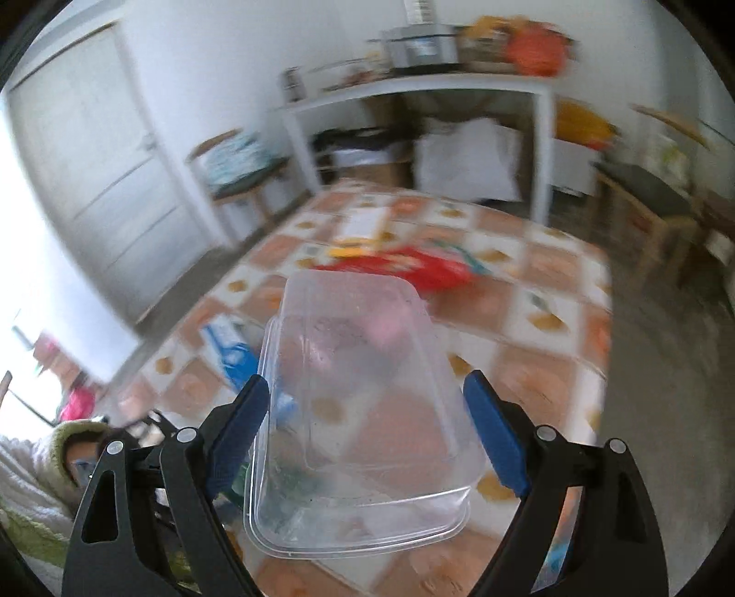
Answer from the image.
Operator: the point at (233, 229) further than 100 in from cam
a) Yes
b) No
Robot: b
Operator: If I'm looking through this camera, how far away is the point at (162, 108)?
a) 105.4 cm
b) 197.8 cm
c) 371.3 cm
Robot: a
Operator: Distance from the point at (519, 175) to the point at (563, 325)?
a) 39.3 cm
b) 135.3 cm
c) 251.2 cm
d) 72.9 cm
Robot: b
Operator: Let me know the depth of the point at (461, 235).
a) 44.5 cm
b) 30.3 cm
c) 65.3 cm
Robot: a
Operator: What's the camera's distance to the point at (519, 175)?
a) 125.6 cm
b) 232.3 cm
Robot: a
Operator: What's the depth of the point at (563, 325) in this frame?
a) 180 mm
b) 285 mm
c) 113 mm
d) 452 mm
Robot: b
